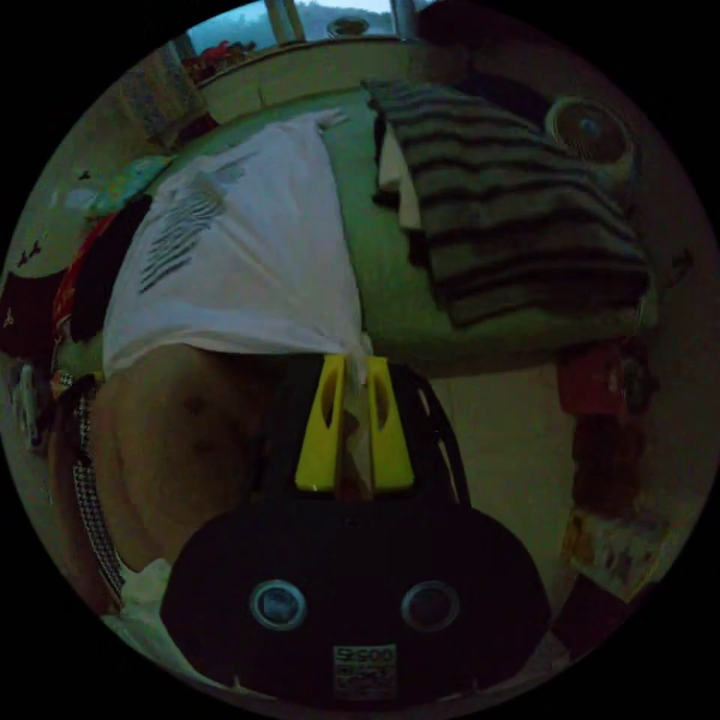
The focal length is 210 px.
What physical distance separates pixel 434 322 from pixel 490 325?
8.1 cm

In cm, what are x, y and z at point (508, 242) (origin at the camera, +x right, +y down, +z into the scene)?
(16.6, -14.0, 18.0)

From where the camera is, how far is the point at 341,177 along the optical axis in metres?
0.24

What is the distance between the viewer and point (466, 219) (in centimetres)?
17.7

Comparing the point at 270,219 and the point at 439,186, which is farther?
the point at 270,219

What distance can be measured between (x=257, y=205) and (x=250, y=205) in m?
0.01

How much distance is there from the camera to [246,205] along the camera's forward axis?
0.24 meters

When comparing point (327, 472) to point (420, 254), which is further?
point (420, 254)

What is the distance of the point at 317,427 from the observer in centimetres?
7.7

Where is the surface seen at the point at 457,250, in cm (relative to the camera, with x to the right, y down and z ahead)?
(10.3, -12.5, 19.4)

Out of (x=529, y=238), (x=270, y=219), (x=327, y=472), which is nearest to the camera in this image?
(x=327, y=472)

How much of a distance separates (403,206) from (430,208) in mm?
37

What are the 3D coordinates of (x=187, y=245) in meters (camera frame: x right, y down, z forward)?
(-0.302, -0.210, 0.255)

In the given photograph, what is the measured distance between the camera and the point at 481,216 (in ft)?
0.56

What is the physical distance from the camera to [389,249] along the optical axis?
0.22 m

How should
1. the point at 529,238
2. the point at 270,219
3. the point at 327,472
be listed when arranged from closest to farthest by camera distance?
1. the point at 327,472
2. the point at 529,238
3. the point at 270,219

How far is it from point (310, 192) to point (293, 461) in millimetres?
322

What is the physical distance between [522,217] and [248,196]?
1.292 ft

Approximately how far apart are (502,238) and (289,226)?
0.26 m

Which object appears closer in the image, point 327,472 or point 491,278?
point 327,472

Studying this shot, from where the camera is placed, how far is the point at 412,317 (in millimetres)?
250

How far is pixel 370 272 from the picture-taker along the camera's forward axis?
230mm

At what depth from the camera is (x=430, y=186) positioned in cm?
17.3
